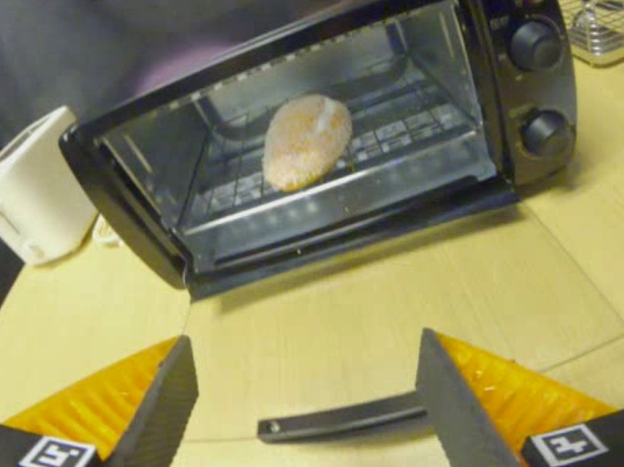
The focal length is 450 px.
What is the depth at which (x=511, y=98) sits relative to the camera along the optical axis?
25.5cm

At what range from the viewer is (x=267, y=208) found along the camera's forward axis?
338 millimetres

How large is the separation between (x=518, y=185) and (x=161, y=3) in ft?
2.11

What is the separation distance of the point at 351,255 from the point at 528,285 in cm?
13.9

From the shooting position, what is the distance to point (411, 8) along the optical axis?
0.697ft

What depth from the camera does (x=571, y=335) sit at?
0.23 m

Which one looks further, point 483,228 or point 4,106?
point 4,106

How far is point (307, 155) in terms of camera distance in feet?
0.98

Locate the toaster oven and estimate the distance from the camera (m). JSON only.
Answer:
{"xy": [332, 111], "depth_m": 0.303}

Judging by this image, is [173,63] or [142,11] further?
[142,11]

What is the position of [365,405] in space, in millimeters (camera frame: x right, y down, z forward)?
(29, 113, 234)

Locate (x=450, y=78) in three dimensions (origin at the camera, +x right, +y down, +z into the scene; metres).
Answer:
(0.109, -0.135, 0.313)

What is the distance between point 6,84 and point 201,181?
66.0cm

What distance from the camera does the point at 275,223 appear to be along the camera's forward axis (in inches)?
13.66

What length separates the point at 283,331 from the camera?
0.32 meters

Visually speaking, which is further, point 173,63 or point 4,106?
point 4,106

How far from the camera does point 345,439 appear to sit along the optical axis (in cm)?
23.9

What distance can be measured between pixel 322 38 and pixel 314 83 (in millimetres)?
256
